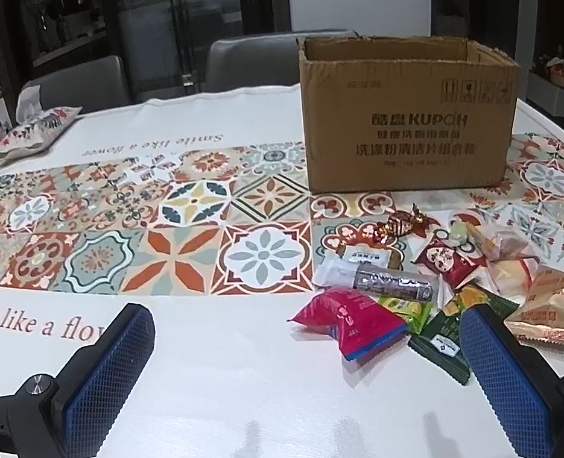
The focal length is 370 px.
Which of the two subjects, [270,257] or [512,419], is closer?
[512,419]

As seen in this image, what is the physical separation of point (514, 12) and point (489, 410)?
306.0 cm

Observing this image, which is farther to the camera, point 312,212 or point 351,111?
point 312,212

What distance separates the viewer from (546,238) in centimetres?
31.2

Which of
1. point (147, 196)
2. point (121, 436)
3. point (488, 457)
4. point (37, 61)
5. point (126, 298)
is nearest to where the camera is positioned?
point (488, 457)

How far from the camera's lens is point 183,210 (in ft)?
1.38

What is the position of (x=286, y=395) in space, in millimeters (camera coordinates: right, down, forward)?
(2, 113, 234)

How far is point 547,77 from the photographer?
6.010 feet

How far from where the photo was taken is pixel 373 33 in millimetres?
1348

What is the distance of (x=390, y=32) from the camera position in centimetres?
134.0

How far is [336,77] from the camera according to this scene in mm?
325

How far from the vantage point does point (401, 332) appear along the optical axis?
260mm

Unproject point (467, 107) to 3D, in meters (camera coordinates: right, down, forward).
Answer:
(0.188, -0.122, 0.328)

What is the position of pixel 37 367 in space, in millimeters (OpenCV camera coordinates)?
(-214, 124, 256)

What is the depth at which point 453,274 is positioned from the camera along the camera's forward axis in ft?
0.91

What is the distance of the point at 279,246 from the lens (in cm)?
35.5

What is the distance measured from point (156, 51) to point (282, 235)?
1.54 meters

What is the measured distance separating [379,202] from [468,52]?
9.93 inches

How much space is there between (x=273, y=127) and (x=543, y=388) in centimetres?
56.6

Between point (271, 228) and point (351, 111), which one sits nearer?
point (351, 111)

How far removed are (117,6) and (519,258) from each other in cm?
178.6

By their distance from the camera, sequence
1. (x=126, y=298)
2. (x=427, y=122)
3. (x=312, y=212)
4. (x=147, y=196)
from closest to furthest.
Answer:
(x=126, y=298)
(x=427, y=122)
(x=312, y=212)
(x=147, y=196)

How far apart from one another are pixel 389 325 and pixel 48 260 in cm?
36.7
